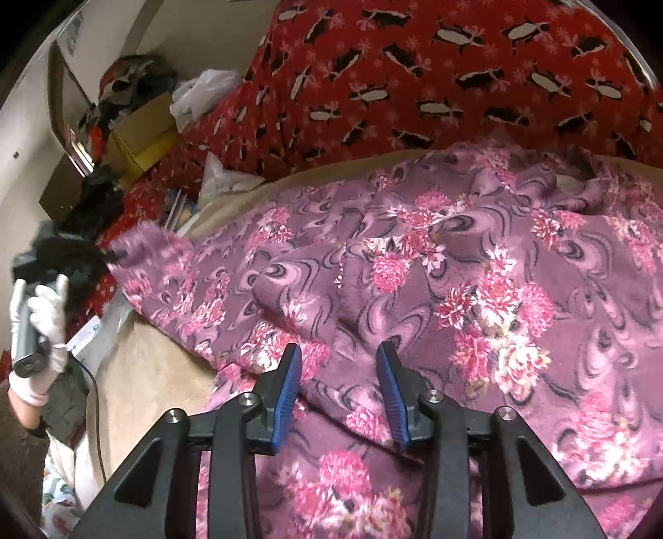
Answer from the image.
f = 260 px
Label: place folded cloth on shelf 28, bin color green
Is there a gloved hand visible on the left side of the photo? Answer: Yes, a hand in a white glove is visible on the left.
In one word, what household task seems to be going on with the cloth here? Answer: Folding
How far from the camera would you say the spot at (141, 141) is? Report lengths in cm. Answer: From the lens, the spot at (141, 141) is about 53.8 centimeters away.
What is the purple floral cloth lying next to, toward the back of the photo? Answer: Red animal-print fabric
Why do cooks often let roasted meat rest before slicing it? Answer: Resting helps the meat hold on to more of its juices when it is cut.
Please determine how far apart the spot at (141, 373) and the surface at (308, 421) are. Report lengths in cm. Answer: Straight-line distance, the spot at (141, 373) to the surface at (308, 421): 24.4 centimeters.
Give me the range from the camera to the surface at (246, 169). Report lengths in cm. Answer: Looking through the camera, the surface at (246, 169) is about 46.4 centimeters away.
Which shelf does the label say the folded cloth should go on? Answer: Shelf 28
